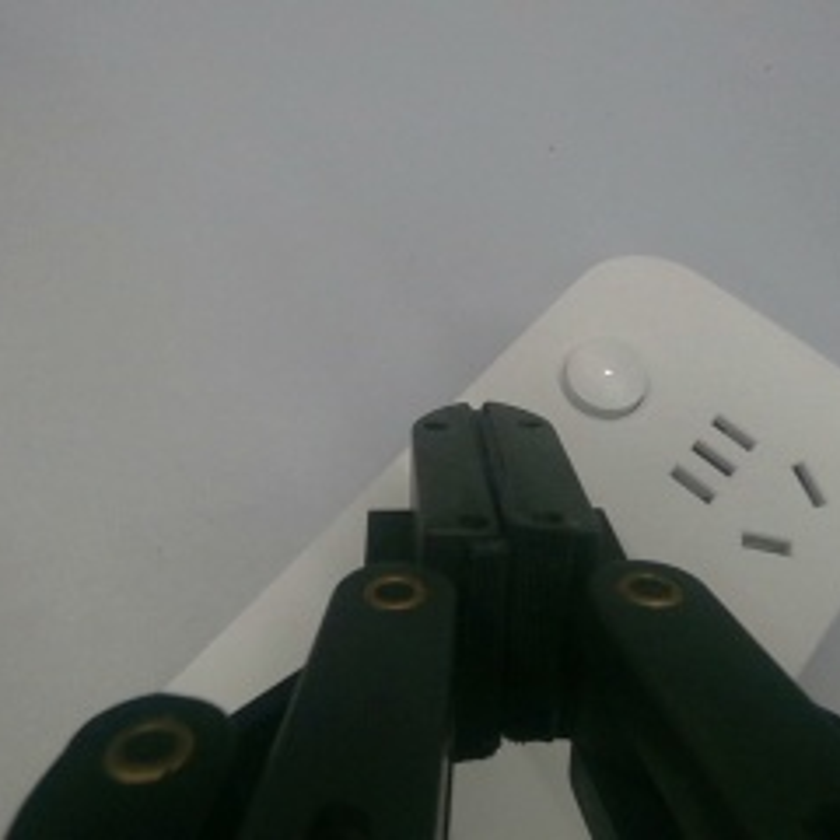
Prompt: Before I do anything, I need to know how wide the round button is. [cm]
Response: 1.4

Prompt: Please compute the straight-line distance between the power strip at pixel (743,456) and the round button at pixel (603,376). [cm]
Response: 2.6

